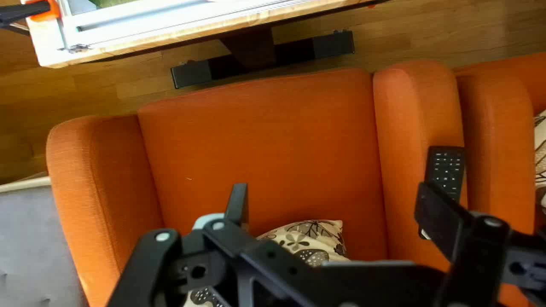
Looking at this photo, would you say point (515, 250) is nearer to the camera than point (187, 189)? (yes/no)
yes
Looking at this photo, would you say point (99, 98) is nearer to the camera than point (201, 208)? (yes/no)
no
Looking at this photo, would you say point (419, 23) is nearer to the camera than point (513, 157)? (yes/no)
no
Can you estimate how far point (201, 208) is from point (99, 98) in centimetres?
77.6 cm
Does point (336, 56) fall at a range of less than 50 cm from the camera? (yes/no)
no
Between point (336, 56) and point (513, 157), what's the distance in centimetres?
70.5 cm
Straight-line distance, point (419, 23) to point (187, 189) in centimetres?
96.8 cm
